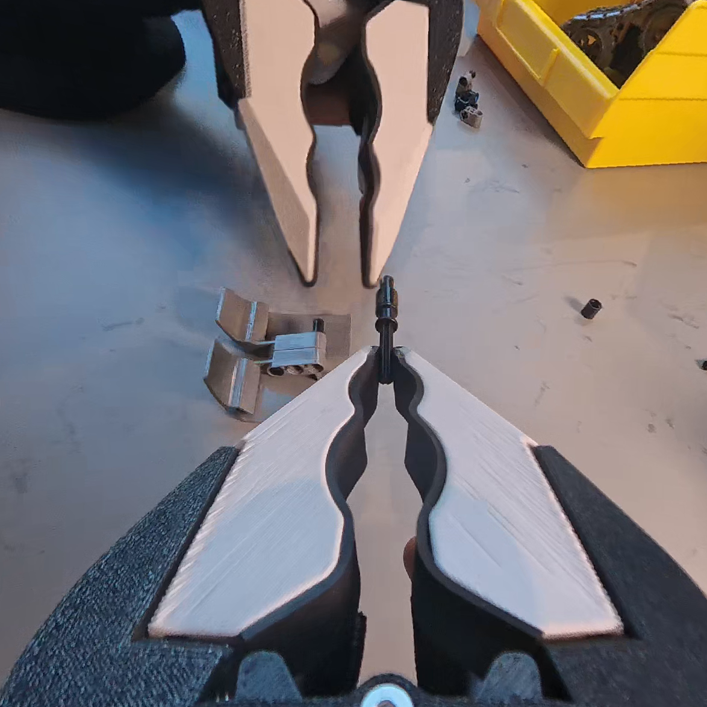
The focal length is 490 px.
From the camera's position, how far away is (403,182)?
191 millimetres

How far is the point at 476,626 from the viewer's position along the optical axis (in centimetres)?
6.3

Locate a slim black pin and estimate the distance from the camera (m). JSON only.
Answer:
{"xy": [386, 323], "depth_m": 0.156}

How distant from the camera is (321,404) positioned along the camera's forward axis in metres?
0.11

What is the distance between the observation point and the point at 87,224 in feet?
0.80

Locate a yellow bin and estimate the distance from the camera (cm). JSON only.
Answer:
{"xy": [691, 123], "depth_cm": 32.4}

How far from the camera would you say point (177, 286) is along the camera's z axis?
0.751 feet

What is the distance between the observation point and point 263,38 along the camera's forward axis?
0.589 feet

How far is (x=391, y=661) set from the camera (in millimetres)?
147

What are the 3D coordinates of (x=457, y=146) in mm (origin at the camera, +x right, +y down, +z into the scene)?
(72, -135, 331)

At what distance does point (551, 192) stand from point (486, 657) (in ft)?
1.02

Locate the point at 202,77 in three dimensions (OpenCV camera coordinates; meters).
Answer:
(-0.092, -0.170, 0.334)

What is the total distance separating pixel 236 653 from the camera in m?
0.06
